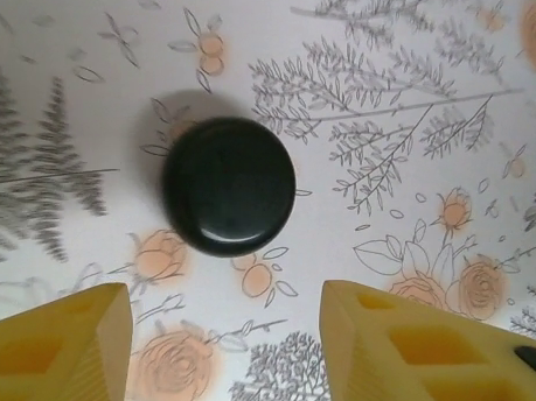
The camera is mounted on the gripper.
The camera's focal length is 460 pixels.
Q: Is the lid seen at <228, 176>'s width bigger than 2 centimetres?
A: Yes.
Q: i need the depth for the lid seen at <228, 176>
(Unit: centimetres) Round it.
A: I'd estimate 15 centimetres.
